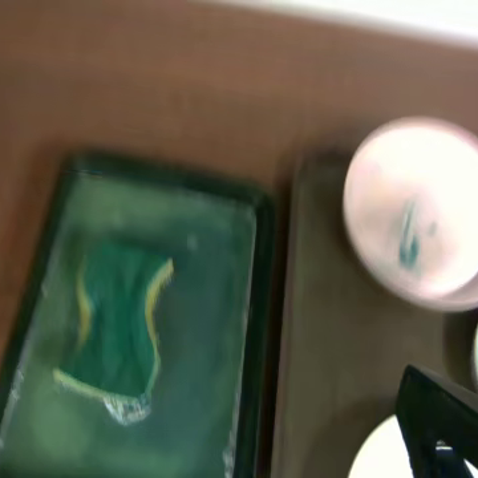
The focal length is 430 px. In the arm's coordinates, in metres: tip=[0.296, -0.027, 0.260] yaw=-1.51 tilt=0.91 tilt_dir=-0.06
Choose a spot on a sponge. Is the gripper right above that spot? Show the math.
Sponge: at (117, 319)
Spot straight below the gripper: (132, 428)
Error right in the image ≈ -0.017 m
Error up in the image ≈ 0.076 m
Image right, in the arm's axes = (cos(yaw), sin(yaw)) = (cos(-1.51), sin(-1.51)) = (0.061, -0.998)
Image up, in the arm's axes = (-sin(yaw), cos(yaw)) = (0.998, 0.061)
Move = error right · image right + error up · image up = -0.017 · (0.061, -0.998) + 0.076 · (0.998, 0.061) = (0.075, 0.022) m
Target = tip + move = (0.296, -0.027) + (0.075, 0.022) = (0.371, -0.005) m
Length of the move = √(0.075² + 0.022²) = 0.078 m
Lined up (within 0.02 m)? 0.078 ≥ 0.02, so no
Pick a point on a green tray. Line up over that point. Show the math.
Green tray: at (49, 266)
Spot straight below the gripper: (132, 428)
Error right in the image ≈ -0.078 m
Error up in the image ≈ 0.125 m
Image right, in the arm's axes = (cos(yaw), sin(yaw)) = (cos(-1.51), sin(-1.51)) = (0.061, -0.998)
Image up, in the arm's axes = (-sin(yaw), cos(yaw)) = (0.998, 0.061)
Move = error right · image right + error up · image up = -0.078 · (0.061, -0.998) + 0.125 · (0.998, 0.061) = (0.120, 0.085) m
Target = tip + move = (0.296, -0.027) + (0.120, 0.085) = (0.416, 0.058) m
Length of the move = √(0.120² + 0.085²) = 0.147 m
Lined up to begin with (within 0.02 m)? 0.147 ≥ 0.02, so no
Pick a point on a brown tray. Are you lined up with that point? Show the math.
Brown tray: at (307, 331)
Spot straight below the gripper: (132, 428)
Error right in the image ≈ 0.150 m
Error up in the image ≈ 0.082 m
Image right, in the arm's axes = (cos(yaw), sin(yaw)) = (cos(-1.51), sin(-1.51)) = (0.061, -0.998)
Image up, in the arm's axes = (-sin(yaw), cos(yaw)) = (0.998, 0.061)
Move = error right · image right + error up · image up = 0.150 · (0.061, -0.998) + 0.082 · (0.998, 0.061) = (0.091, -0.145) m
Target = tip + move = (0.296, -0.027) + (0.091, -0.145) = (0.387, -0.172) m
Length of the move = √(0.091² + (-0.145)²) = 0.171 m
Lined up (within 0.02 m)? 0.171 ≥ 0.02, so no
